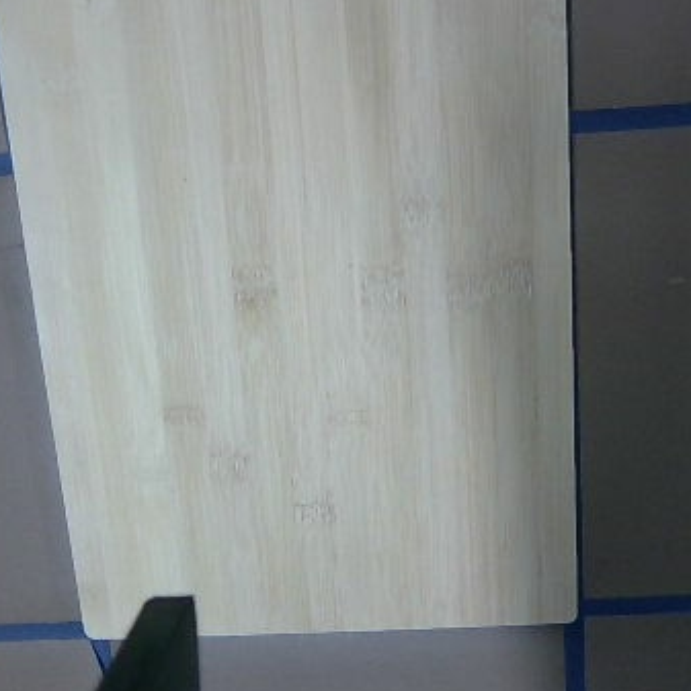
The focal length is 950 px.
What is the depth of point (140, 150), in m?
0.41
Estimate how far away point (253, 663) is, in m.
0.48
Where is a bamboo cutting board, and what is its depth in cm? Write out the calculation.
Pixel: (288, 132)
Edges: (32, 277), (568, 256)
Size in pixels = sqrt((568 - 32)^2 + (277 - 256)^2) = 536 px
Real size: about 23.8 cm
Depth = focal length * real size / size in pixels = 950 * 23.8 / 536 = 42.2 cm
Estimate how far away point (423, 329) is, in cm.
42.3
